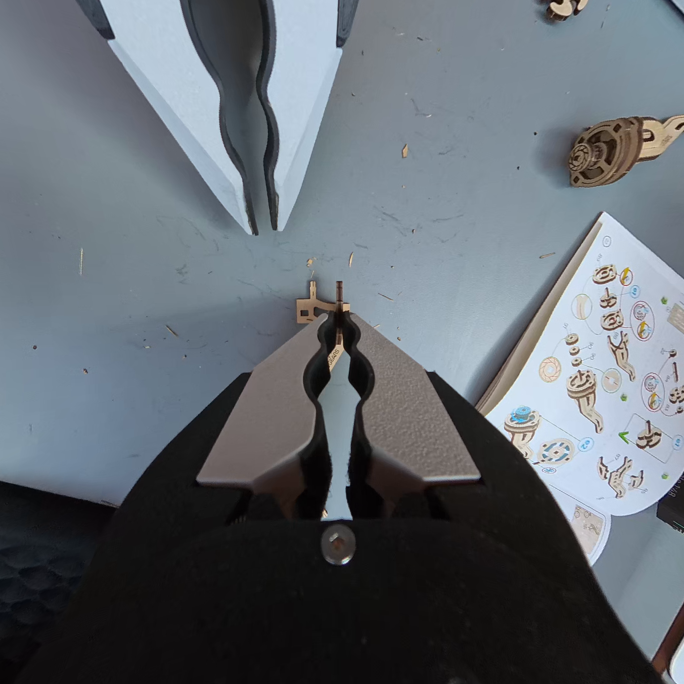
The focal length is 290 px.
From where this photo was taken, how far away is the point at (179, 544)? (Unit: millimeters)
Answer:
~54 mm
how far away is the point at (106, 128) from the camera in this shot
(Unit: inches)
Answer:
~5 in
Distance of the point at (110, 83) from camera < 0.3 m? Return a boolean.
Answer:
true
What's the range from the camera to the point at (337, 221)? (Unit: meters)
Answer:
~0.15 m
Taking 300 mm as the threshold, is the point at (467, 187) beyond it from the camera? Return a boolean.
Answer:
false
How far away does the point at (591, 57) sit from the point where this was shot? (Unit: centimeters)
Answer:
~15 cm
